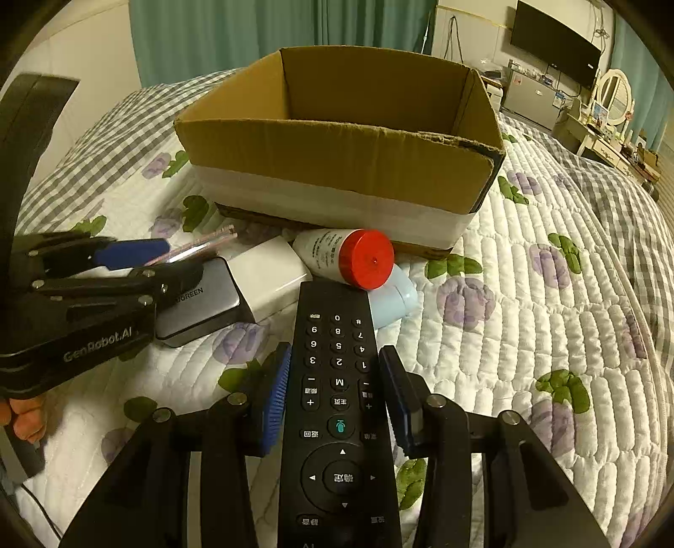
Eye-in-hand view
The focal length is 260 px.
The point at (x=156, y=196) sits 228 mm from the camera.
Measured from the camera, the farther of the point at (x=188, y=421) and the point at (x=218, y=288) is the point at (x=218, y=288).
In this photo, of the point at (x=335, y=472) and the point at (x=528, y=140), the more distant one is the point at (x=528, y=140).
